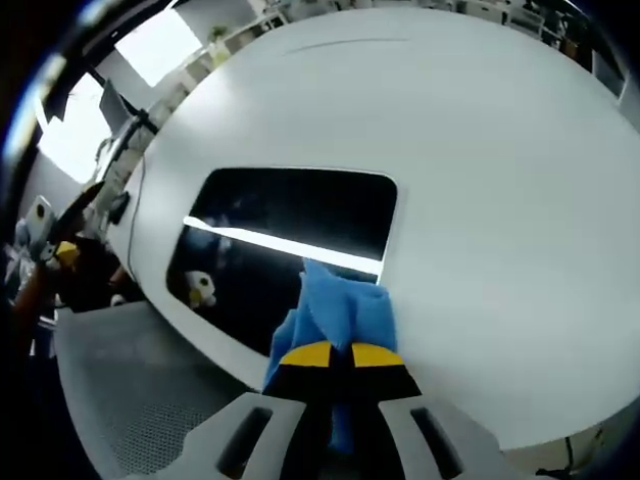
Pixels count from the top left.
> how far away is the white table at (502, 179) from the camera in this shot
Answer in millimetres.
Roughly 127 millimetres.
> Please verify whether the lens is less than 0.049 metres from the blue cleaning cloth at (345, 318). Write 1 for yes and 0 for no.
0
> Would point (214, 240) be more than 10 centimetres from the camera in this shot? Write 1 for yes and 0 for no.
1
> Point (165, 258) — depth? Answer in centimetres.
Roughly 22.8 centimetres.
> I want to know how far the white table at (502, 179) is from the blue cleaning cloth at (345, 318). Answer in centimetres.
Roughly 16.9 centimetres.
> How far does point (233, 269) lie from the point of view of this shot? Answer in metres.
Roughly 0.177 metres.
